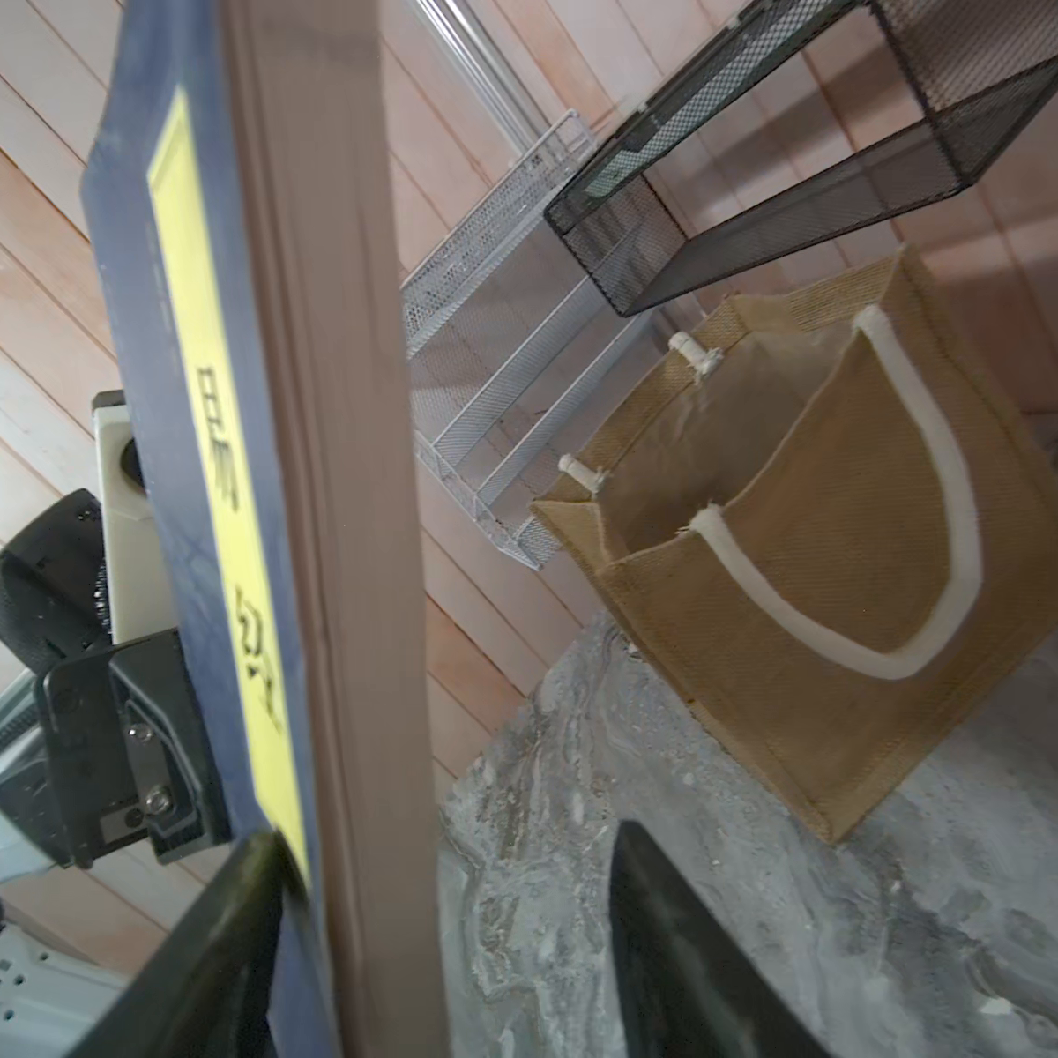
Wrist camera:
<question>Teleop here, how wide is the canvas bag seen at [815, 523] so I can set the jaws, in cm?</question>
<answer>25 cm</answer>
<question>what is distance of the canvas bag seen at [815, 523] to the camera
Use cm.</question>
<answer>35 cm</answer>
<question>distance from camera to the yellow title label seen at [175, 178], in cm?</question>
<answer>7 cm</answer>
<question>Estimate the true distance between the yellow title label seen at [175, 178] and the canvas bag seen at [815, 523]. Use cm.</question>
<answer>38 cm</answer>
